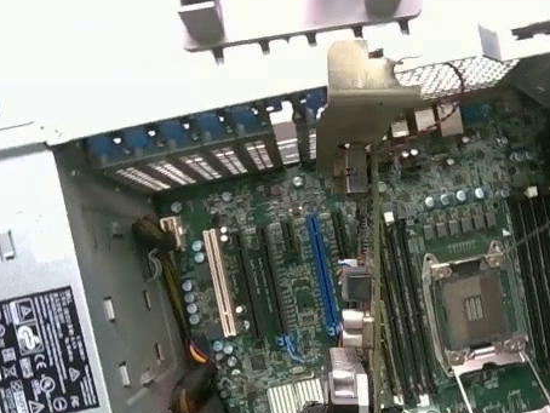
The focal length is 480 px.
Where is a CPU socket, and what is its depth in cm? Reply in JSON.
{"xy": [473, 336], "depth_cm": 39.4}
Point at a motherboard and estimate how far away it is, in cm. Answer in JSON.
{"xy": [480, 271], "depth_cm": 39.3}
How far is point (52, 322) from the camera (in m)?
0.245
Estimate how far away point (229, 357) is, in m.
0.392
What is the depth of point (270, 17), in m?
0.400
